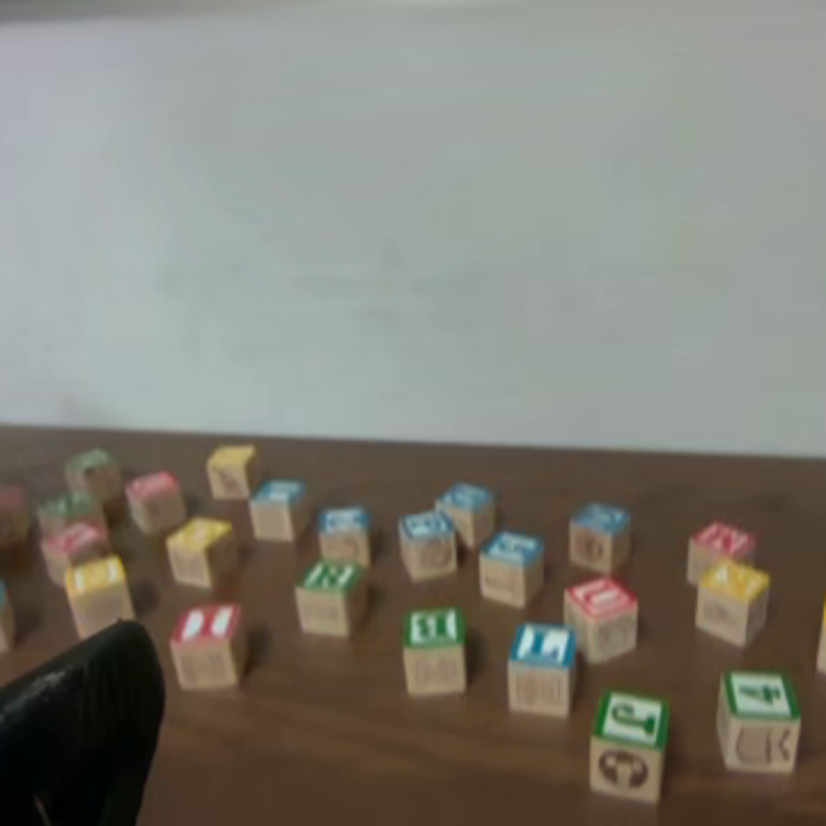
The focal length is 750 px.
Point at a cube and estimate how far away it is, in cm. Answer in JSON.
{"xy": [629, 730], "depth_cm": 31.6}
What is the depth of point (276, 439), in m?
0.681
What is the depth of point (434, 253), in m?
0.610
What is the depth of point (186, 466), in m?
0.636
